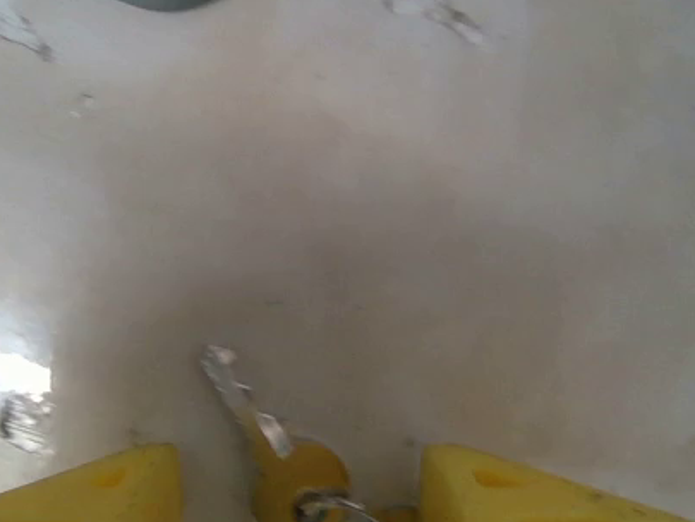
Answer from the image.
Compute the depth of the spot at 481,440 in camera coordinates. 0.097 metres
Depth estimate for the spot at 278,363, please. 0.092 metres
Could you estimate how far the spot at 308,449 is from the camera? 0.095 metres
